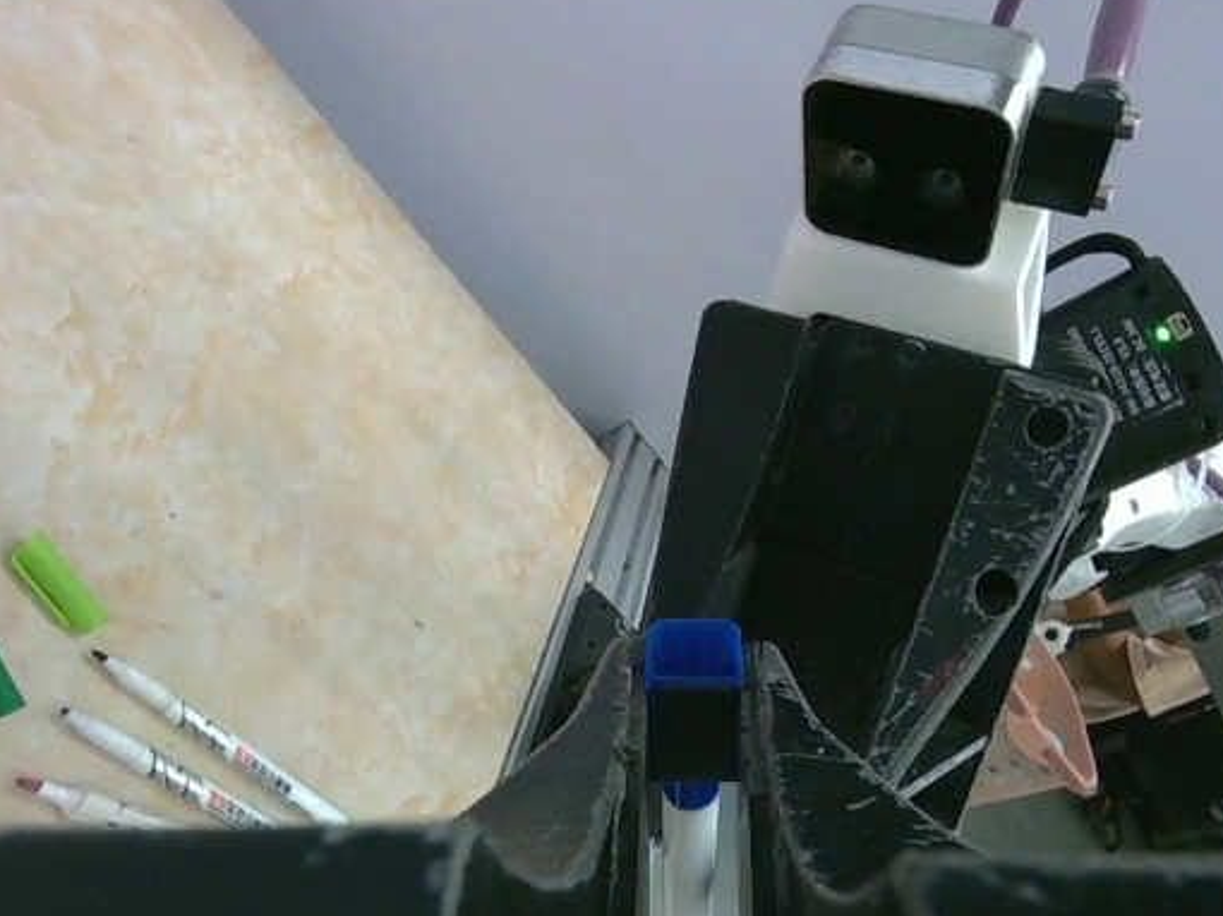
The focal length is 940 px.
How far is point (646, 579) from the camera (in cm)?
74.2
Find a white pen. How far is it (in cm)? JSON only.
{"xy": [207, 732], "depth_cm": 37.9}
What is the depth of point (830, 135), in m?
0.183
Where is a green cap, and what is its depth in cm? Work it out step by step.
Position in the image: (41, 564)
Opposite edges: (24, 545), (92, 629)
Apparent size = sqrt((92 - 24)^2 + (629 - 545)^2) = 108 px
Actual size: about 3.9 cm
Depth = focal length * actual size / apparent size = 940 * 3.9 / 108 = 33.9 cm
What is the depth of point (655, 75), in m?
0.645
